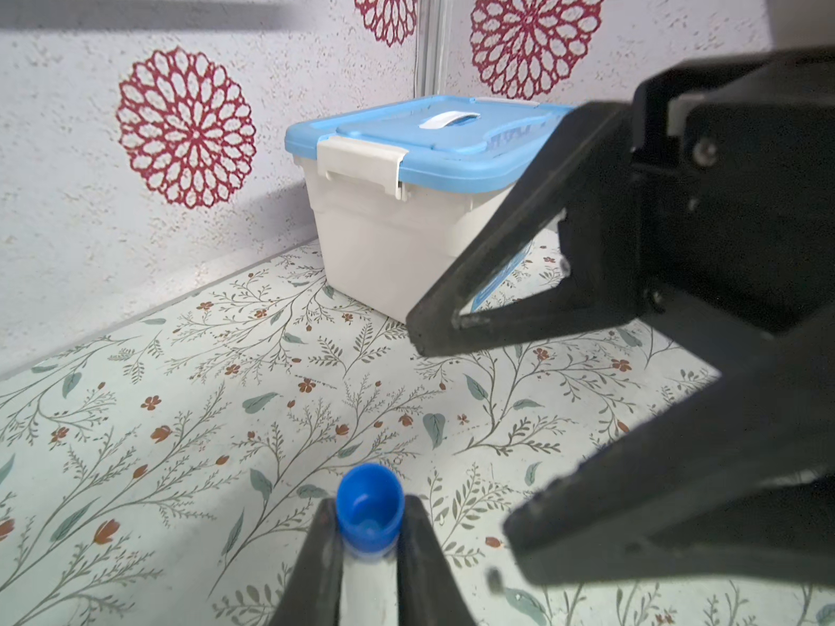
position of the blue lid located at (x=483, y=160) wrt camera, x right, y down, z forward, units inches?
(3.2, -4.2, 10.4)
